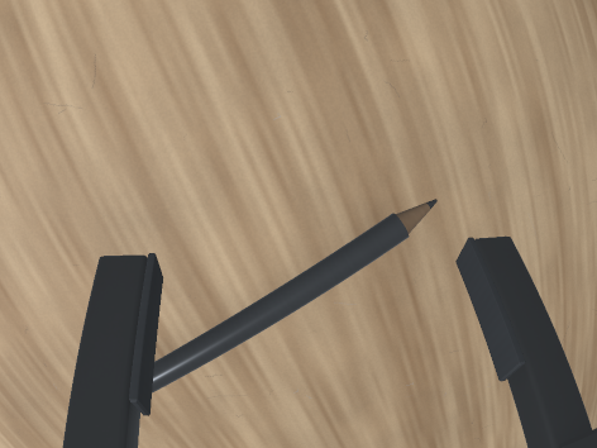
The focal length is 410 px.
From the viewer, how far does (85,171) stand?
10.9cm

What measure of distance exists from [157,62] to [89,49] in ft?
0.07

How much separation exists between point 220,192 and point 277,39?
0.05 m

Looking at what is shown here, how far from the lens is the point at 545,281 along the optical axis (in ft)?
0.51

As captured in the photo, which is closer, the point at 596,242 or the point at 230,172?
the point at 230,172

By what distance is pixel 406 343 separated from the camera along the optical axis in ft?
0.48

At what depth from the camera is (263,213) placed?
4.82 inches

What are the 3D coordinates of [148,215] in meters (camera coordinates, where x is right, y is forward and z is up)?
(-0.045, 0.116, 0.002)

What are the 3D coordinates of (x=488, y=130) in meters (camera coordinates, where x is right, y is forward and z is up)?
(0.067, 0.129, 0.032)

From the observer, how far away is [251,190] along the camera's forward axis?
0.393 ft

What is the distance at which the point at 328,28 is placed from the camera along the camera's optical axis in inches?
4.33

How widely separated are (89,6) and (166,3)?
0.02 meters

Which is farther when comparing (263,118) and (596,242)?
(596,242)

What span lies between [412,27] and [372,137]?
38 millimetres

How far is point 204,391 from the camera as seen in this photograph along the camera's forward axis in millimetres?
138

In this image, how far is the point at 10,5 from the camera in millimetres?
89
